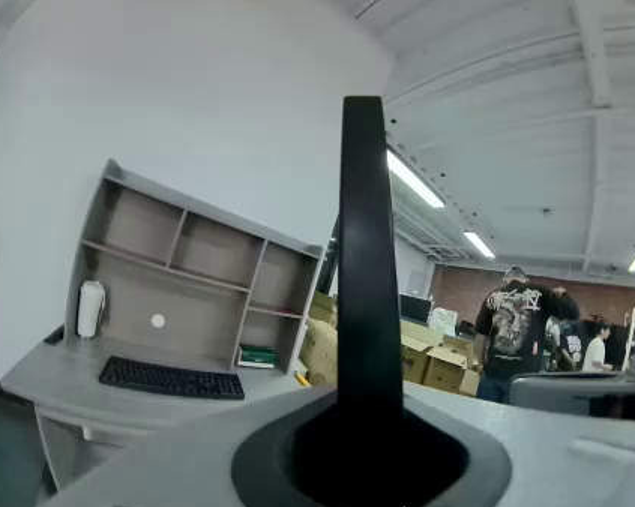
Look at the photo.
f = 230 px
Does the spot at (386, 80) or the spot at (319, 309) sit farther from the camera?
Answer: spot at (319, 309)
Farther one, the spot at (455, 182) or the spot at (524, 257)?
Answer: spot at (524, 257)
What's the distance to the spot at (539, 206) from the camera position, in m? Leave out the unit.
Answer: 2.09
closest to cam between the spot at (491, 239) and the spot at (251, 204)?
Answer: spot at (251, 204)
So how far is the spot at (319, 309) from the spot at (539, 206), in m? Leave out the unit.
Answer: 3.41
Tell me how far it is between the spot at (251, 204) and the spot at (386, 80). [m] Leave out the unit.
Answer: 1.27
